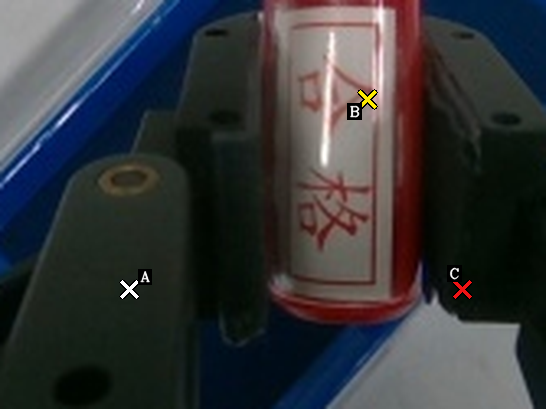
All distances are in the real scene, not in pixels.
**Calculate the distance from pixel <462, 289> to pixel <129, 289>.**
The distance is about 1.8 inches.

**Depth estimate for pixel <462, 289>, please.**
About 3.6 inches.

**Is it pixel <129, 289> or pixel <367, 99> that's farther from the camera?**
Pixel <367, 99> is the more distant one.

